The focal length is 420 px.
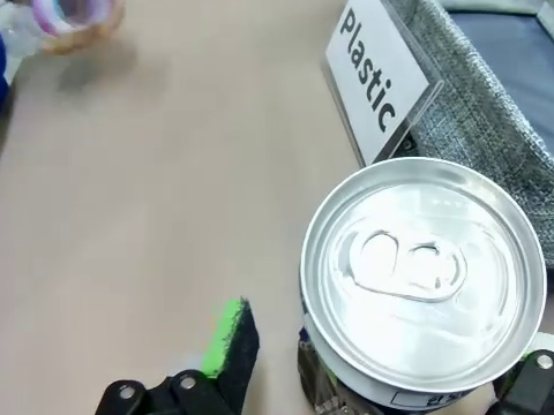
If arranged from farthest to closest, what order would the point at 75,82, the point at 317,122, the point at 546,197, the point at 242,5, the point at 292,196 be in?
the point at 242,5 → the point at 75,82 → the point at 317,122 → the point at 292,196 → the point at 546,197

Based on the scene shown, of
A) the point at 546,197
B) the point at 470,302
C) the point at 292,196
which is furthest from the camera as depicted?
the point at 292,196

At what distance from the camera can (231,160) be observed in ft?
0.857

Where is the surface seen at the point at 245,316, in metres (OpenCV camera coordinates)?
(-0.010, 0.035, 0.131)

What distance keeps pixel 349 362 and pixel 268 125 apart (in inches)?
8.66

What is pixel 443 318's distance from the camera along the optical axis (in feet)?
0.250

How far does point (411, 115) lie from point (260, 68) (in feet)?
0.482

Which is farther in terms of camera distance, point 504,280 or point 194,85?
point 194,85

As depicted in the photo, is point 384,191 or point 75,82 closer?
point 384,191

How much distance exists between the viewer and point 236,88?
29.7cm

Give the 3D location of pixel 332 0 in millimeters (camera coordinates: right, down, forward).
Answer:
(51, -192, 353)

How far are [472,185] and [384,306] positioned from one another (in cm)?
3.6

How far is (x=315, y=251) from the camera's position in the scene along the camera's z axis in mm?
83

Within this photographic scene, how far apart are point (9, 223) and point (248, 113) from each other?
7.32 inches

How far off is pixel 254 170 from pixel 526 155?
163 millimetres

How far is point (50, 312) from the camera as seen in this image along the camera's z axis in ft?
0.707

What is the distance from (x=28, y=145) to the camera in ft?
0.942

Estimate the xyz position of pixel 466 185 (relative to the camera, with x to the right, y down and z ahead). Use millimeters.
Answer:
(44, -5, 89)

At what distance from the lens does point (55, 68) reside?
1.101ft

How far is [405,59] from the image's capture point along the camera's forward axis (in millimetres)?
198

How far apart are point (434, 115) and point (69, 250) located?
22.0 cm

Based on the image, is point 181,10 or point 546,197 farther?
point 181,10

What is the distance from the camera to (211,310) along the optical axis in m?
0.212
